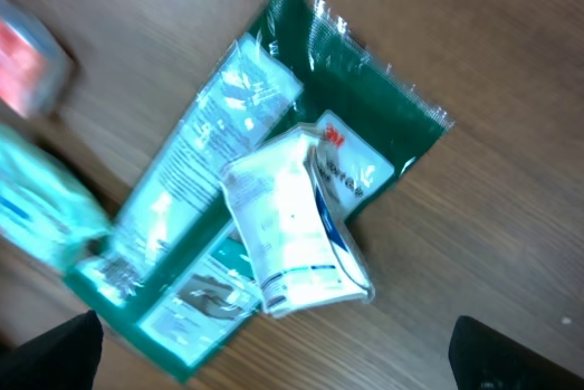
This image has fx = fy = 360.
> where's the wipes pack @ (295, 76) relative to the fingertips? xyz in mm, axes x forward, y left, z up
142, -13, 115
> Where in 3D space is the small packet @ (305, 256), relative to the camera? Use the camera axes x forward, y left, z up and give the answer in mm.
240, -19, -37
